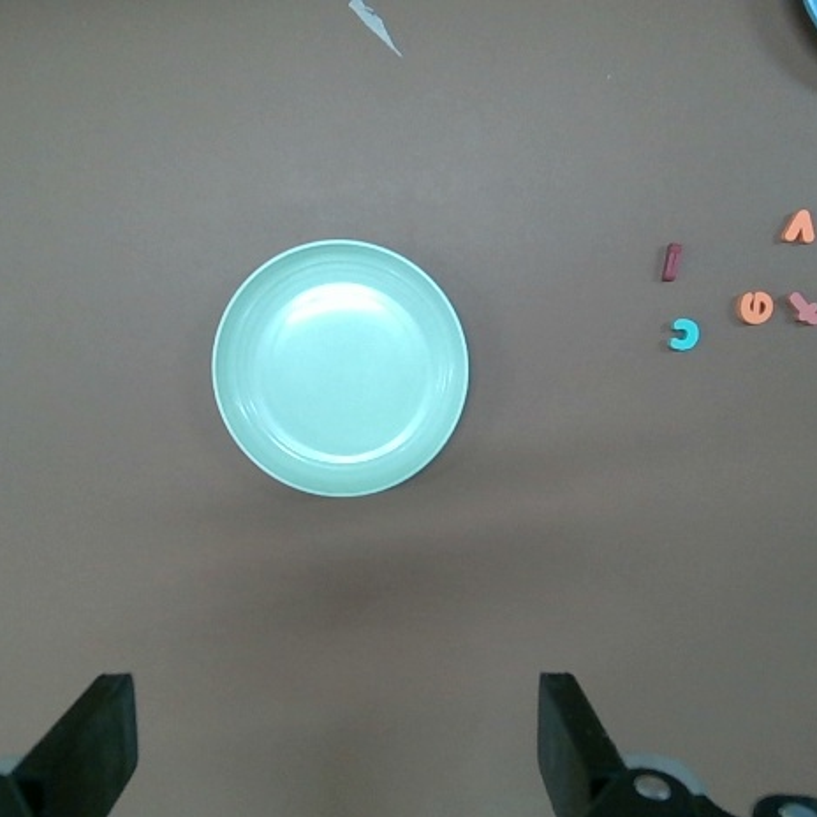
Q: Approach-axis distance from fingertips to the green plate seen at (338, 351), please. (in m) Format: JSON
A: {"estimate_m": 0.388}
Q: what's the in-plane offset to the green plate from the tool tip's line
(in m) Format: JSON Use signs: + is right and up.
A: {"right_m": -0.025, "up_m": 0.091}
